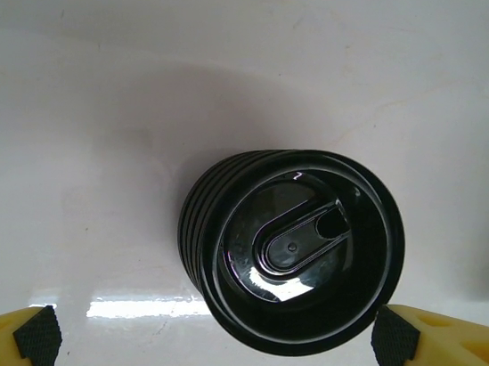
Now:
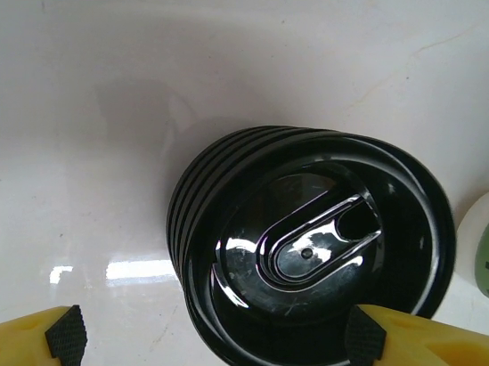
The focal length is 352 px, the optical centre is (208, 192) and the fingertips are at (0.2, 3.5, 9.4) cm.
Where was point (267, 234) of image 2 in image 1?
[261, 231]
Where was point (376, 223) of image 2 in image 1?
[346, 225]
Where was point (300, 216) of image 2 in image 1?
[287, 218]
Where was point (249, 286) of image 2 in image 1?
[246, 273]
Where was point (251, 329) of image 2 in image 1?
[249, 310]
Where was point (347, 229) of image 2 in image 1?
[324, 229]
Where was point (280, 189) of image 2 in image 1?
[272, 195]
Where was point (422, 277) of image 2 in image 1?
[380, 269]
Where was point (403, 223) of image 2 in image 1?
[366, 227]
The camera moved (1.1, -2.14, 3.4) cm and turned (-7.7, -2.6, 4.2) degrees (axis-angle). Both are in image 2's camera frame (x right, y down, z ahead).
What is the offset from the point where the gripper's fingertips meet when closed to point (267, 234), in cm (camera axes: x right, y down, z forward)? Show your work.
Same point in image 1: (261, 231)
Lens distortion: small
Without the rotation = (261, 231) rotated by (7.7, 2.6, -4.2) degrees = (278, 179)
Parallax in y = 179 - 234 = -55 px
Pixels from centre = 179 - 192 = -13 px
Depth = (focal length * move down - pixels from centre * move ahead) / parallax = (352 * (-2.14) - (-13) * 3.4) / (-55) = (-753.28 - (-44.2)) / (-55) = -709.08 / (-55) = 12.9 cm
Right of the camera = (x - centre x) * depth / focal length = (267 - 208) * 12.9 / 352 = 2.2 cm
Down from the camera = (y - centre y) * depth / focal length = (234 - 192) * 12.9 / 352 = 1.5 cm
From the fingertips = (right, down, depth) - fingertips = (2.2, 1.5, 12.9) - (0.2, 3.5, 9.4) = (2.0, -2.0, 3.5) cm
Between the fingers? no
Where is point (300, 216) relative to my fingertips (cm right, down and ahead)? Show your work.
Same point in image 1: (287, 218)
Lens distortion: small
Without the rotation = (287, 218) rotated by (7.7, 2.6, -4.2) degrees = (304, 164)
Parallax in y = 164 - 216 = -52 px
Pixels from centre = 164 - 192 = -28 px
Depth = (focal length * move down - pixels from centre * move ahead) / parallax = (352 * (-2.14) - (-28) * 3.4) / (-52) = (-753.28 - (-95.2)) / (-52) = -658.08 / (-52) = 12.7 cm
Right of the camera = (x - centre x) * depth / focal length = (300 - 208) * 12.7 / 352 = 3.3 cm
Down from the camera = (y - centre y) * depth / focal length = (216 - 192) * 12.7 / 352 = 0.9 cm
From the fingertips = (right, down, depth) - fingertips = (3.3, 0.9, 12.7) - (0.2, 3.5, 9.4) = (3.1, -2.6, 3.3) cm
Between the fingers? no
